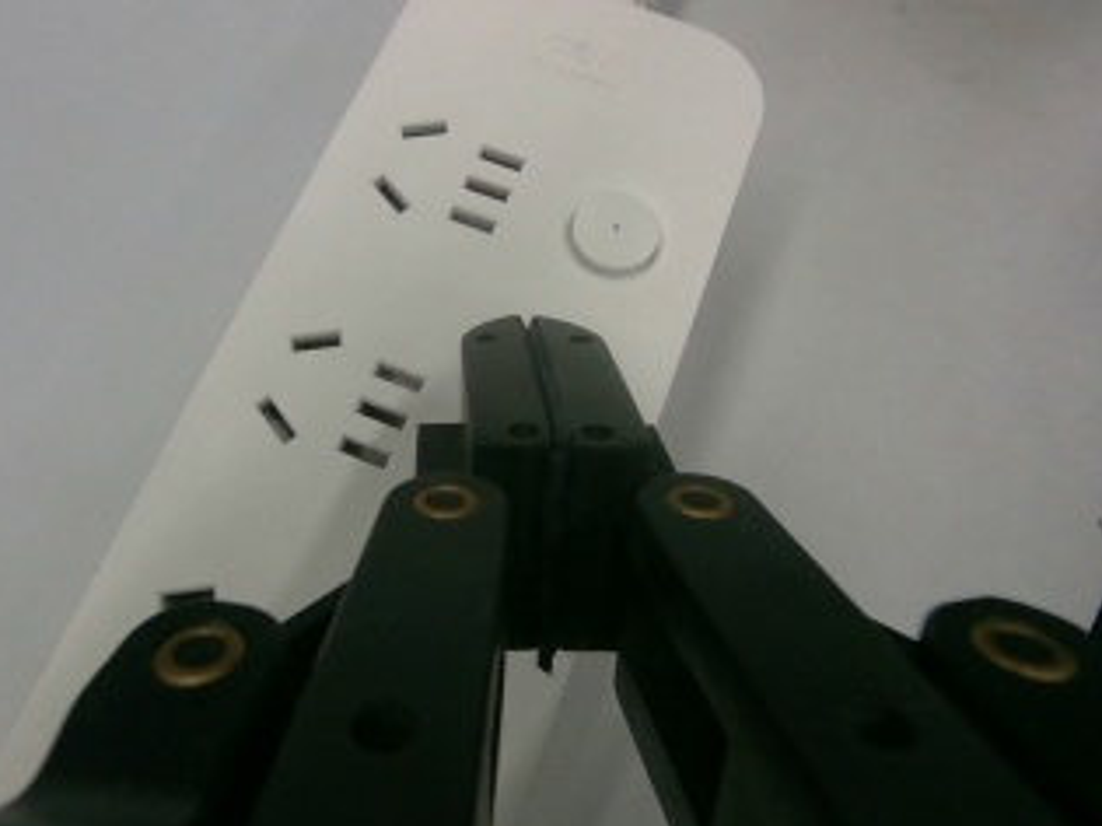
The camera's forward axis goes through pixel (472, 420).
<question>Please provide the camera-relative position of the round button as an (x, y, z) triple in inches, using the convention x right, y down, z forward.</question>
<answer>0.9, -1.3, 4.9</answer>
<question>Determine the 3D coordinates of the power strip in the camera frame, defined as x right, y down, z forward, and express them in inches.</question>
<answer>0.3, -1.5, 5.0</answer>
